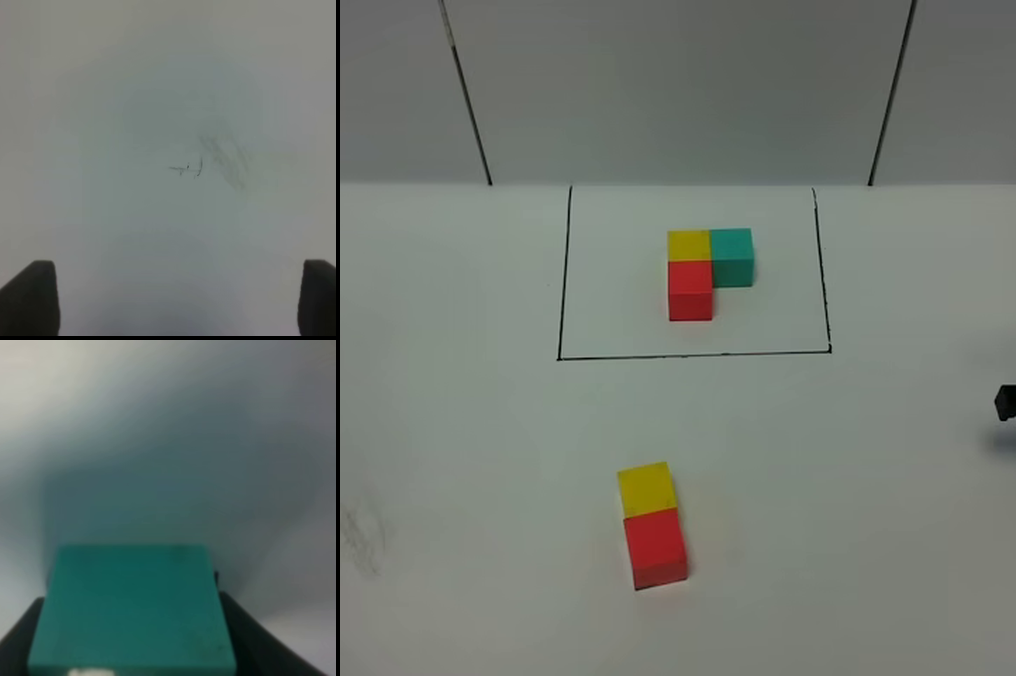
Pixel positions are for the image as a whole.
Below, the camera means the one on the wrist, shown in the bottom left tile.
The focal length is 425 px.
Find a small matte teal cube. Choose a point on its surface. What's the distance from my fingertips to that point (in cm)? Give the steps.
Where the fingertips would meet: pixel (122, 614), depth ≈ 12.0 cm
Small matte teal cube: pixel (129, 609), depth ≈ 9.8 cm
Forward = object depth − fingertip depth = 9.8 − 12.0 = -2.2 cm
Right of the fingertips ≈ 0.1 cm
Down from the fingertips ≈ -0.7 cm
Distance = √(forward² + right² + down²) = √((-2.2)² + 0.1² + (-0.7)²) = 2.3 cm
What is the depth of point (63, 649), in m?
0.090
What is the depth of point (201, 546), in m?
0.116
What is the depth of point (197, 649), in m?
0.090
